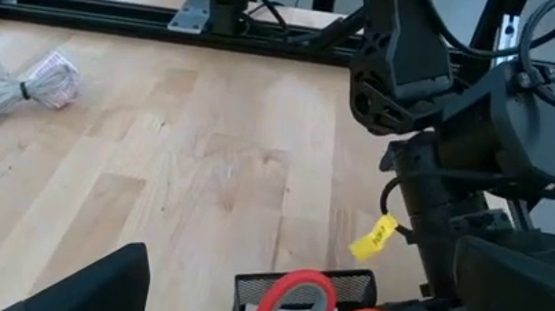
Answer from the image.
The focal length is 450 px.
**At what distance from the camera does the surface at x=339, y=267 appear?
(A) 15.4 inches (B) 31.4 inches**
(A) 15.4 inches

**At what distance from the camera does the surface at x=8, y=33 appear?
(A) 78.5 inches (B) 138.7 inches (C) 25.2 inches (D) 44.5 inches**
(C) 25.2 inches

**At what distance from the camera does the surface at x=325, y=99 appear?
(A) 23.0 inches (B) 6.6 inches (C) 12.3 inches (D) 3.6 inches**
(A) 23.0 inches

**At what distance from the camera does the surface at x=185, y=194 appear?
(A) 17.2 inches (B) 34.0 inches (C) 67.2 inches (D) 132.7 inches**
(A) 17.2 inches

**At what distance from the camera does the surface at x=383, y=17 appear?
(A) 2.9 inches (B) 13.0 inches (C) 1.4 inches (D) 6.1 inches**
(B) 13.0 inches

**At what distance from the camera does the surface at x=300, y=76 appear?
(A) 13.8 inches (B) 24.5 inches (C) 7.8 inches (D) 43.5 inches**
(B) 24.5 inches

